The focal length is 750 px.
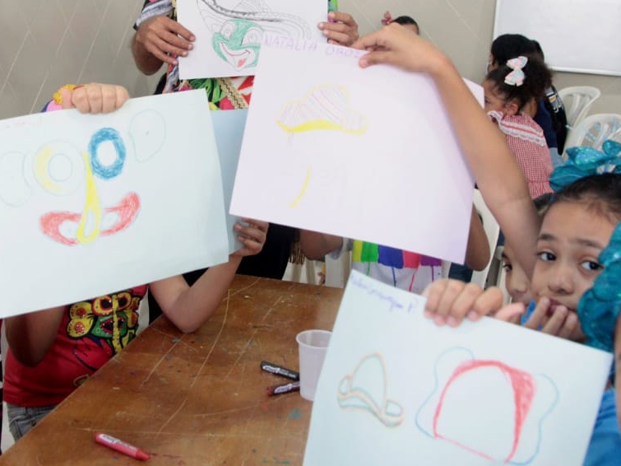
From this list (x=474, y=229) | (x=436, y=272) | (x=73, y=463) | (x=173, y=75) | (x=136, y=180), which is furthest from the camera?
(x=436, y=272)

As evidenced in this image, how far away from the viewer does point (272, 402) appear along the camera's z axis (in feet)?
4.33

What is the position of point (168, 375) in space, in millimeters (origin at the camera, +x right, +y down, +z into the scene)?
(-259, 254, 1385)

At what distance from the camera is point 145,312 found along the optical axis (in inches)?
98.5

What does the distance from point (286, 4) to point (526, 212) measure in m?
0.72

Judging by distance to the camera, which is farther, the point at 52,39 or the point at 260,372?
the point at 52,39

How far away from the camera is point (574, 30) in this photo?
538cm

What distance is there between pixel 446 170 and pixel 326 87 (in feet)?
0.87

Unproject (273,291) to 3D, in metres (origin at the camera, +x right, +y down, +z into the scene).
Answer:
(-0.09, 0.14, 1.79)

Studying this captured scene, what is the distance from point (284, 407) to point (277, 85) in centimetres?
57

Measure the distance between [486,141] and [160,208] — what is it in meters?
0.59

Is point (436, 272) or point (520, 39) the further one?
point (520, 39)

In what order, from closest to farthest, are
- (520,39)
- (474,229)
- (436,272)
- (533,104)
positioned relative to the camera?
1. (474,229)
2. (436,272)
3. (533,104)
4. (520,39)

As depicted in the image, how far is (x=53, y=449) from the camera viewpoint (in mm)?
1145

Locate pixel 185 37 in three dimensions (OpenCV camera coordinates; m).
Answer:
(-0.30, -0.46, 1.74)

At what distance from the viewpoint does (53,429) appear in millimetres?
1192

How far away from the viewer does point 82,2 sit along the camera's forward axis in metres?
2.88

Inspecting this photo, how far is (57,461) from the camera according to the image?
44.0 inches

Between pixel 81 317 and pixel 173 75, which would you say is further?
pixel 173 75

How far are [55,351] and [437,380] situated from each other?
3.43ft

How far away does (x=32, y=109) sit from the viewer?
271 cm

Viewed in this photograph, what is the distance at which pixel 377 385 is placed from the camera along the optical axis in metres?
0.92

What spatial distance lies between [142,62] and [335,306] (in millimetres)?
908
